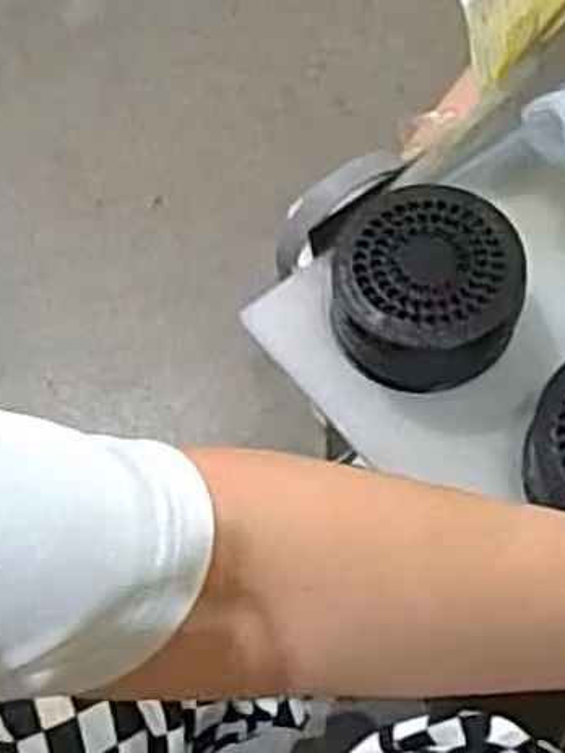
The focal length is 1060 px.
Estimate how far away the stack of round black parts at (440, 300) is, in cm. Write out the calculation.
Opposite edges: (427, 184), (427, 392)
Physical span ~ 11.5 cm
Apparent span = 392 - 184 = 208 px
Depth = focal length * physical span / apparent span = 1060 * 11.5 / 208 = 58.6 cm
